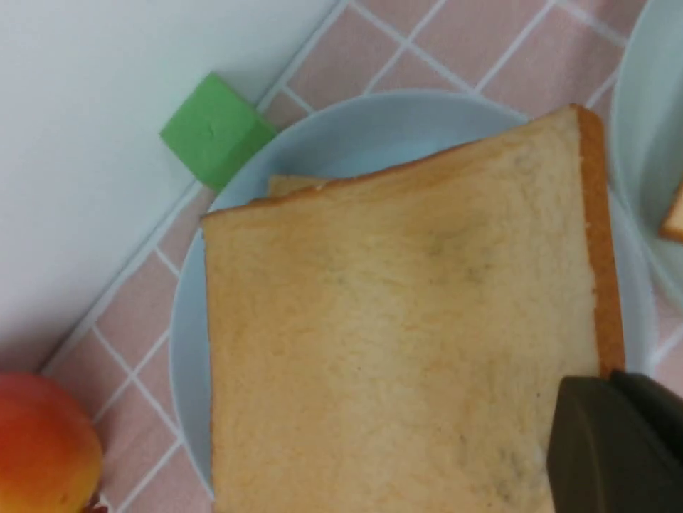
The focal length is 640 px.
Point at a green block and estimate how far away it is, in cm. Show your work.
Location: (216, 132)
Edge pixels: (184, 163), (245, 101)
Size in pixels = sqrt((245 - 184)^2 + (163 - 101)^2) = 87 px
Real size ≈ 3.8 cm
Depth = focal length * real size / size in pixels = 640 * 3.8 / 87 = 28.0 cm
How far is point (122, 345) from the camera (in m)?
0.316
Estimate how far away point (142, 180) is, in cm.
29.8
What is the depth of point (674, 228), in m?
0.220
